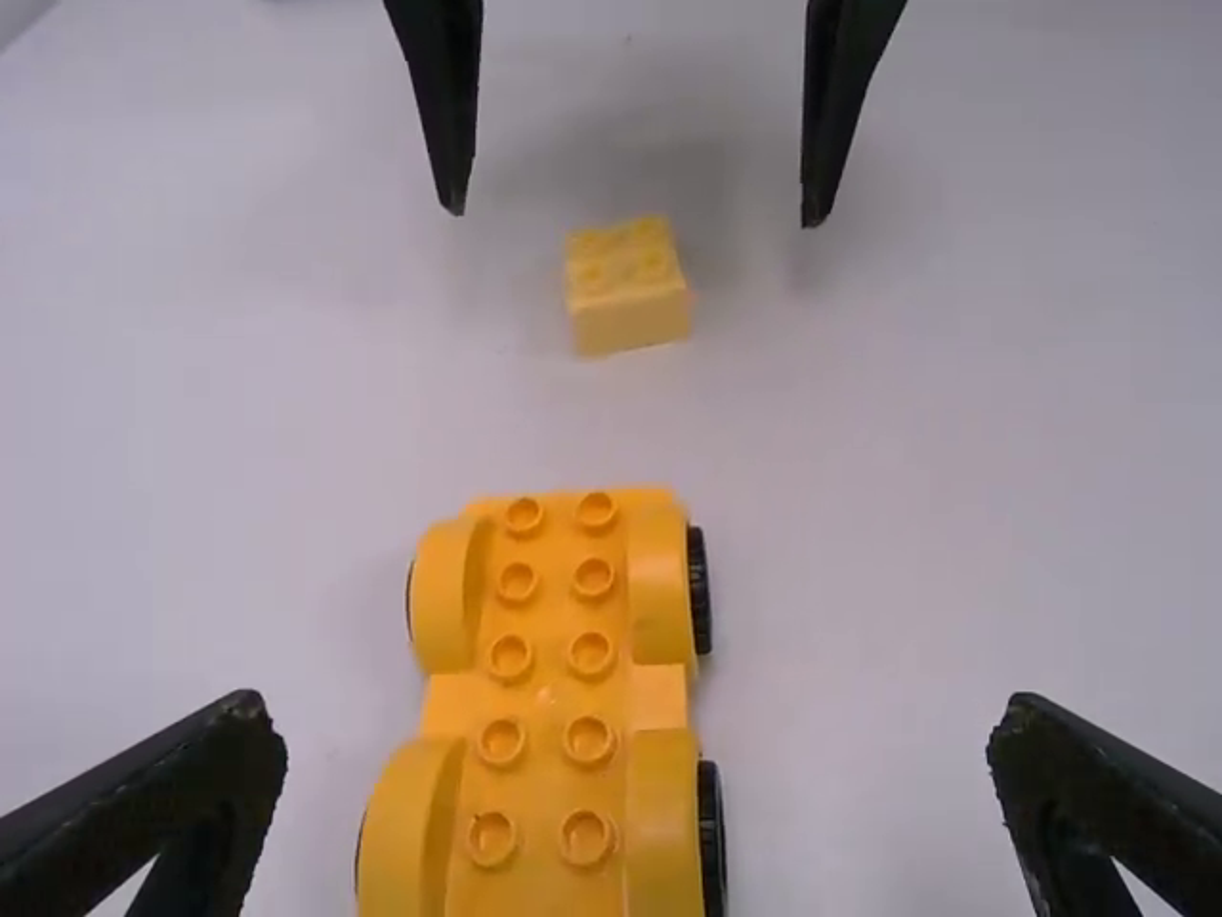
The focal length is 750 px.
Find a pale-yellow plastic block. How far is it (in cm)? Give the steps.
Location: (625, 287)
Endpoints: (613, 226), (639, 347)
Size in pixels = √((639 − 613)² + (347 − 226)²) = 124 px
Actual size ≈ 3.7 cm
Distance from the camera = focal length × actual size / size in pixels = 750 × 3.7 / 124 = 22.4 cm
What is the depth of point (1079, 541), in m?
0.166
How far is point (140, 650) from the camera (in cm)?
18.3
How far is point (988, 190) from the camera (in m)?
0.240
